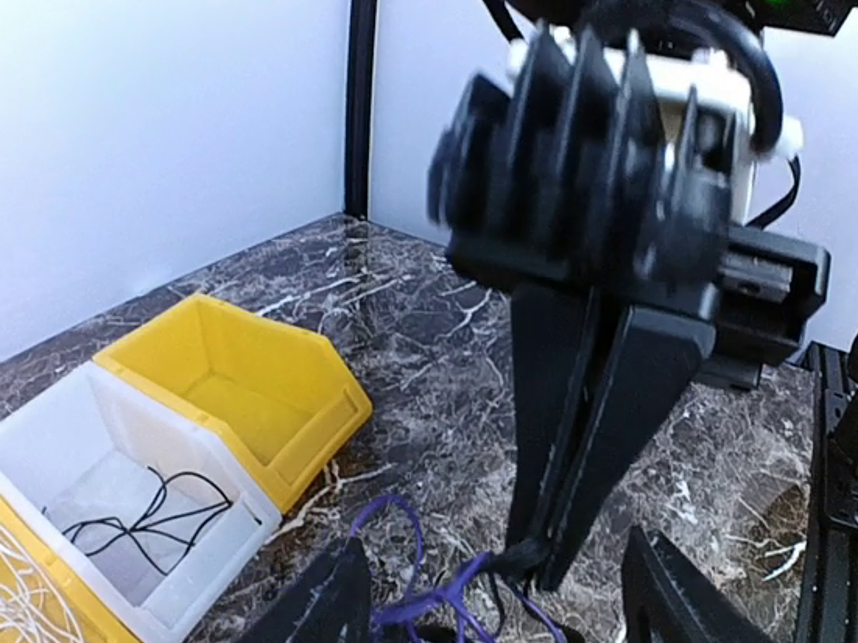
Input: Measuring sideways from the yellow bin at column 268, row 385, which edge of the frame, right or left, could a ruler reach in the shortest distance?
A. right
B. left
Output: B. left
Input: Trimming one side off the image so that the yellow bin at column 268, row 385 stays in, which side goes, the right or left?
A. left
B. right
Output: B. right
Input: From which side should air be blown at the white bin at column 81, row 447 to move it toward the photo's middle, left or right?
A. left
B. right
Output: A. left
